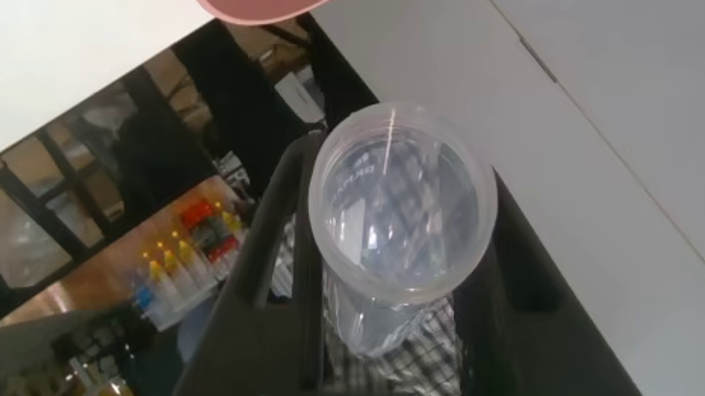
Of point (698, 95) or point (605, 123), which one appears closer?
point (698, 95)

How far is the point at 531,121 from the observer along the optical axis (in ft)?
1.430

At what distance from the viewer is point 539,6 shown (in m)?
0.343

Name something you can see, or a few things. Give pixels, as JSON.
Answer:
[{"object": "emptied test tube", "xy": [401, 225]}]

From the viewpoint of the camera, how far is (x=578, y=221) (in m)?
0.471

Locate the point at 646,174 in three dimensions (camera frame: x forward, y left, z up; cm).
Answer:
(35.9, -21.3, 1.7)

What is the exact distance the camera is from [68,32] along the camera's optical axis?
0.258 m

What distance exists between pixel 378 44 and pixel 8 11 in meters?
0.434

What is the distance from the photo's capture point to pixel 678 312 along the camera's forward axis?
1.401 ft

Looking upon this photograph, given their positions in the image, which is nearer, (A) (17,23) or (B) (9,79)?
(A) (17,23)

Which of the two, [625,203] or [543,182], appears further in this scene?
[543,182]

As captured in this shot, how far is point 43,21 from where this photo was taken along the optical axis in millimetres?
239

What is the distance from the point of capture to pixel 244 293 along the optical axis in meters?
0.086

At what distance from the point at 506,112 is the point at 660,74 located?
17.3cm

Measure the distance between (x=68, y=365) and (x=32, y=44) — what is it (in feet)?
11.941

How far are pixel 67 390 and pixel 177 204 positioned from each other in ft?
10.208

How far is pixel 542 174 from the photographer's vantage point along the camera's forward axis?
474 millimetres

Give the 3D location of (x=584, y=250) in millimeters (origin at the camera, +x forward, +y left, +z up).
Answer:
(492, -230, -51)
